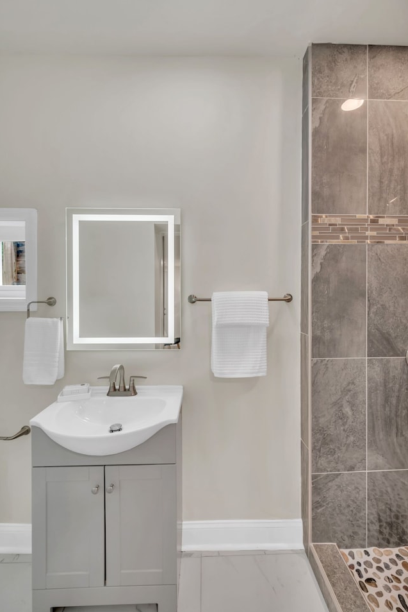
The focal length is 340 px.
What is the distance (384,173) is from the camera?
1.67 metres

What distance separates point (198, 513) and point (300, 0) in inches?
94.5

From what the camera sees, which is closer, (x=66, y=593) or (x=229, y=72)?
(x=66, y=593)

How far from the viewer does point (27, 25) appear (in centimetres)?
154

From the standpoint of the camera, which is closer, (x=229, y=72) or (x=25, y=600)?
(x=25, y=600)

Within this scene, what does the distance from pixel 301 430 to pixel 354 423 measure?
0.27m

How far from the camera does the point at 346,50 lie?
1664mm

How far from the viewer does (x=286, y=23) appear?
5.04 feet

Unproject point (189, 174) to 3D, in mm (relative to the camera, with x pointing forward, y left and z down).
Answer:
(1764, 76, -672)

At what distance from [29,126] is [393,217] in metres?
1.86

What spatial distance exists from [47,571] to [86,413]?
2.00 ft

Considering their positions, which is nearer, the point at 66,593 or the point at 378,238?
the point at 66,593

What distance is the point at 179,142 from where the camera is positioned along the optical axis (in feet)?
5.78

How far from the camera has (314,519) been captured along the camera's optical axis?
1.67m

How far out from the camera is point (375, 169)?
167 centimetres

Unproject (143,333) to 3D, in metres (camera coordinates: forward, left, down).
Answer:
(1.76, 0.31, 0.14)

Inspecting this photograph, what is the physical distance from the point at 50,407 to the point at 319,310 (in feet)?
4.39

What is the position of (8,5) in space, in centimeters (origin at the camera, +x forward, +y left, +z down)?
(143, 81, -125)

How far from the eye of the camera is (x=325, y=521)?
167cm

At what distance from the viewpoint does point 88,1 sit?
141 centimetres

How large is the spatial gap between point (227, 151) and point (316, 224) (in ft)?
1.93
